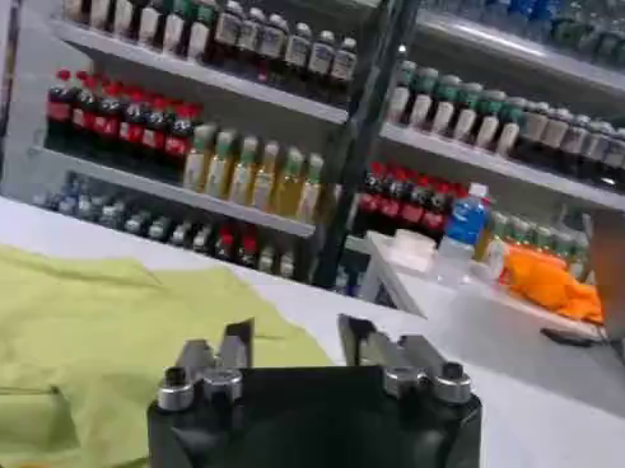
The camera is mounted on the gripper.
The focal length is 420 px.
**If I drew a straight line from the shirt at (x=5, y=331) to point (x=336, y=143), how long would it be?**
approximately 1.11 meters

**Who's closer to the camera, point (x=337, y=52) or the shirt at (x=5, y=331)?**
the shirt at (x=5, y=331)

**Which is further off, point (x=530, y=237) or point (x=119, y=135)?**
point (x=530, y=237)

**how far point (x=294, y=266) from point (x=119, y=135)**
approximately 0.68 meters

